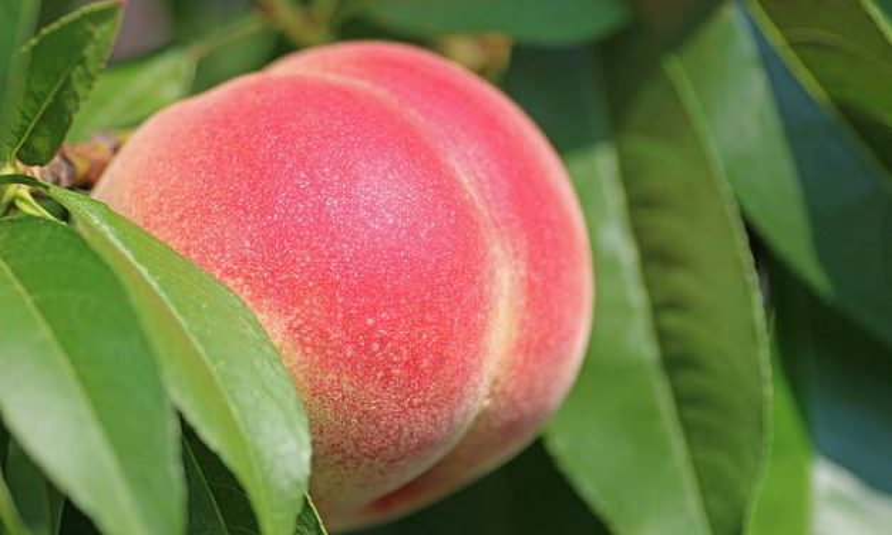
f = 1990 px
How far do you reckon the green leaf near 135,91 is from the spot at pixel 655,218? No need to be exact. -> Around 9 centimeters
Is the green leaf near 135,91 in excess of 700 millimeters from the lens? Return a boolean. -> False
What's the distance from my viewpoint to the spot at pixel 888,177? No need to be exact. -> Around 34 centimeters
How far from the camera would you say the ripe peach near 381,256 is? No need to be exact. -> Around 27 centimeters
